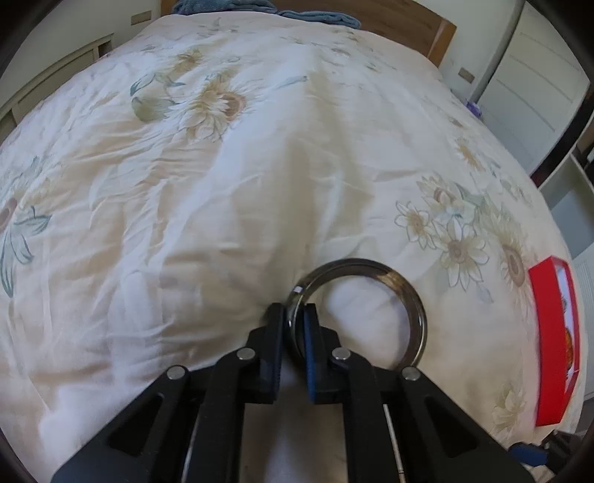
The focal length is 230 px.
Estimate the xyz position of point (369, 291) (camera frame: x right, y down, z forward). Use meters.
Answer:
(0.041, 0.022, 0.118)

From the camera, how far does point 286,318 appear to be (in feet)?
0.324

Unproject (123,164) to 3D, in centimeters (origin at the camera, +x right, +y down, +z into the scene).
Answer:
(-12.5, -6.3, 12.4)

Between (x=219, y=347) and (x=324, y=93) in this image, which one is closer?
(x=219, y=347)

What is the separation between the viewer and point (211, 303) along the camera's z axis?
0.268 ft

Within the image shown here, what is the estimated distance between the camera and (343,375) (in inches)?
2.78

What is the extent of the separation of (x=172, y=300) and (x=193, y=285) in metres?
0.011

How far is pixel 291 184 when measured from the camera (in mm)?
115

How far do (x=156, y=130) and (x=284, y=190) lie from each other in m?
0.139

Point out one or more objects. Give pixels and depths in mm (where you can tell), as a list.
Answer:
- bed [222,185]: 107 mm
- dark brown bangle [408,297]

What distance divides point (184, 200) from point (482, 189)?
322 mm

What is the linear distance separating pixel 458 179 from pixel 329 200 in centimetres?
19.0

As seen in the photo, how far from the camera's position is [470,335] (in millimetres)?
118

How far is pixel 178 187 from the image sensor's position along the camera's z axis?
121mm

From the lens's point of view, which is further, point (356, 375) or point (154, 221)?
point (154, 221)

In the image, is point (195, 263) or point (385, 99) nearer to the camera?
point (195, 263)

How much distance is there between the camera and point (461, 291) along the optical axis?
0.132m

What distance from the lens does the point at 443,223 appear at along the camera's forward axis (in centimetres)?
15.6
